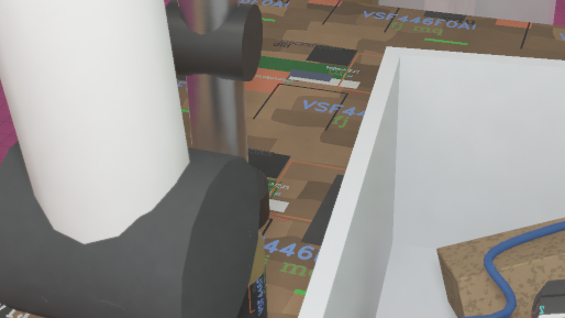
How do pixel (288, 207) and pixel (56, 263) compare, which is closer to the camera? Pixel (56, 263).
How do pixel (441, 164) and pixel (30, 167) compare, which is closer to the camera? Pixel (30, 167).
How do pixel (140, 272) and pixel (343, 210) compare, which is closer to the camera? Pixel (140, 272).
